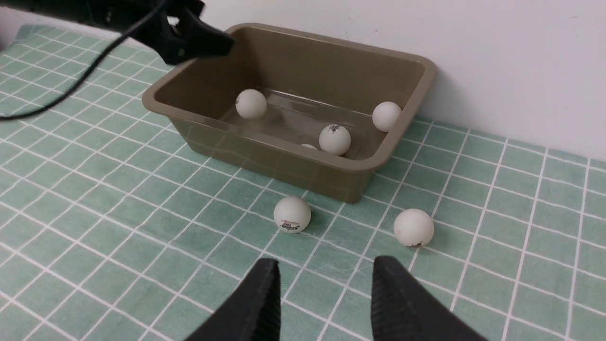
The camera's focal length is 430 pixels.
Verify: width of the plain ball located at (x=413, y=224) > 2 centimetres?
yes

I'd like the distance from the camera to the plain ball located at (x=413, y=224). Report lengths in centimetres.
42.9

